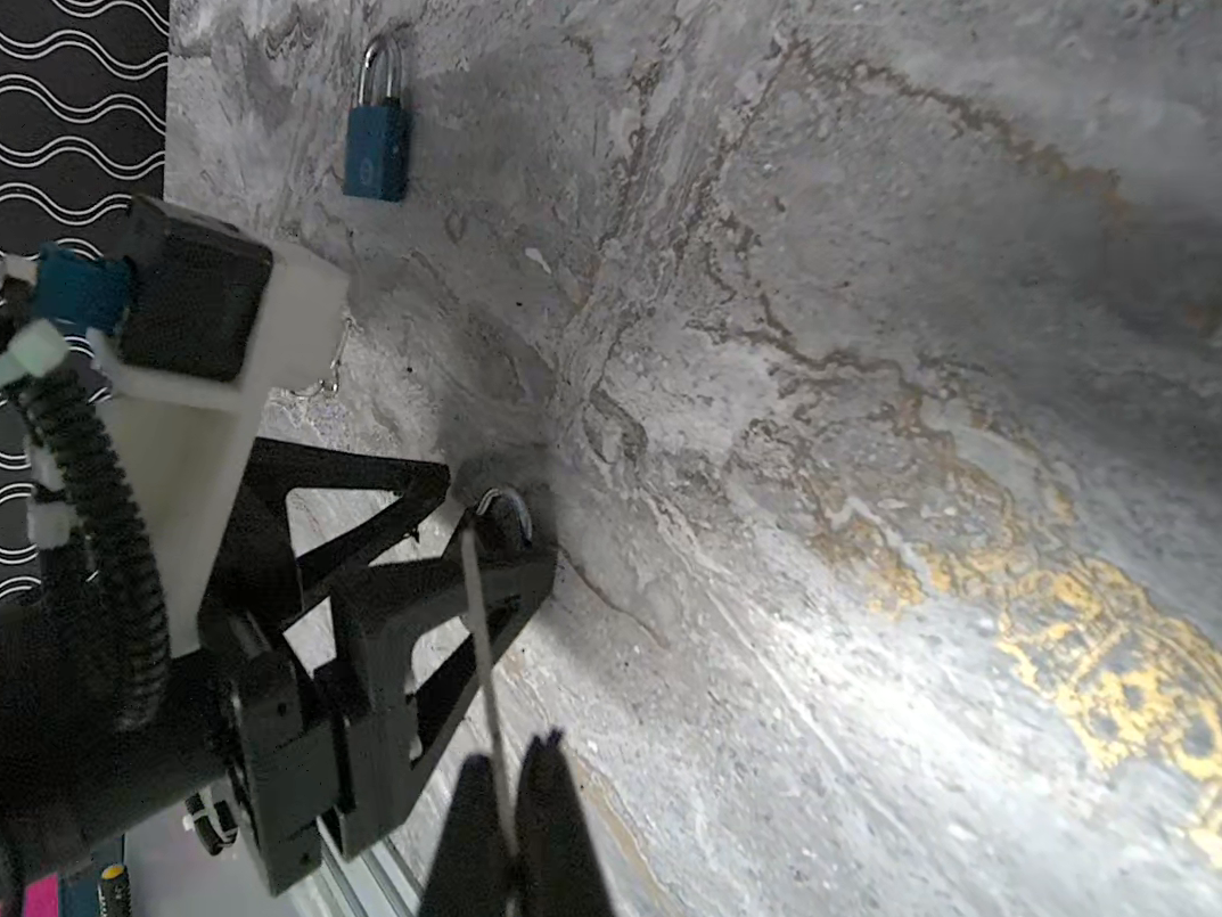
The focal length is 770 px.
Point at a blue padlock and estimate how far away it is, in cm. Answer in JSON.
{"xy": [377, 134], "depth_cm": 30.4}
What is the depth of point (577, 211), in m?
0.229
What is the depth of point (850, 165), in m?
0.160
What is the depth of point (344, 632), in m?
0.183
